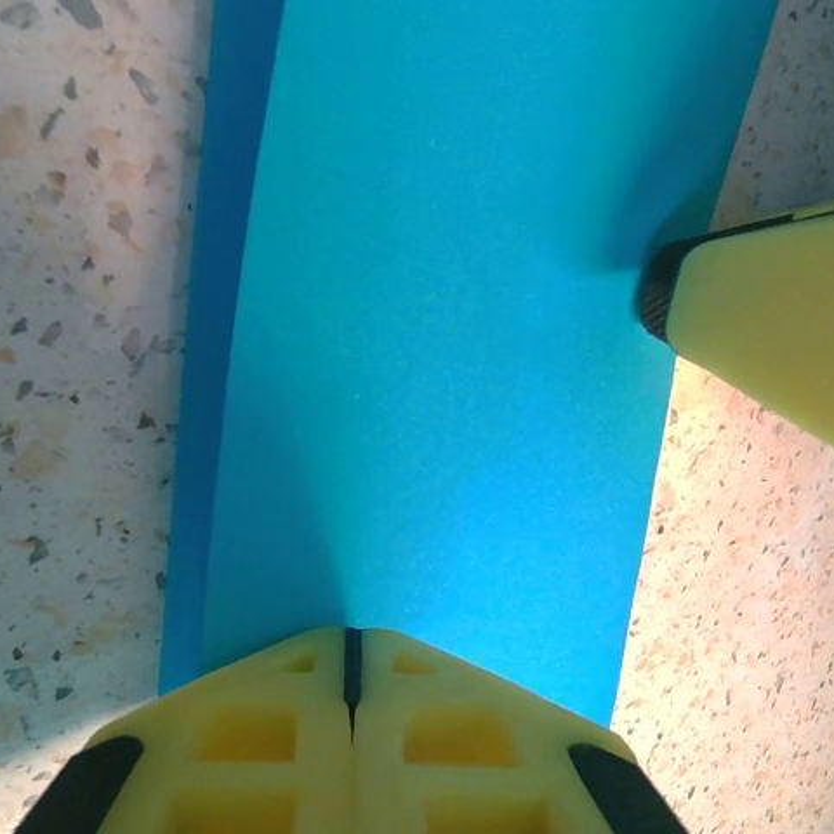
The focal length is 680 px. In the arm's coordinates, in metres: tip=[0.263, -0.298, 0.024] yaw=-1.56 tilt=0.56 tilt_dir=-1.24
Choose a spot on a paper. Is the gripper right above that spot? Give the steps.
Paper: pixel (450, 313)
Going straight down, the gripper lands at: (307, 612)
Error right in the image ≈ 0.020 m
Error up in the image ≈ 0.046 m
Image right, in the arm's axes = (cos(yaw), sin(yaw)) = (cos(-1.56), sin(-1.56)) = (0.011, -1.000)
Image up, in the arm's axes = (-sin(yaw), cos(yaw)) = (1.000, 0.011)
Move = error right × image right + error up × image up = 0.020 × (0.011, -1.000) + 0.046 × (1.000, 0.011) = (0.046, -0.019) m
New position = tip + move = (0.263, -0.298) + (0.046, -0.019) = (0.309, -0.317) m
Length of the move = √(0.046² + (-0.019)²) = 0.050 m
Lined up (within 0.02 m)? 0.050 ≥ 0.02, so no
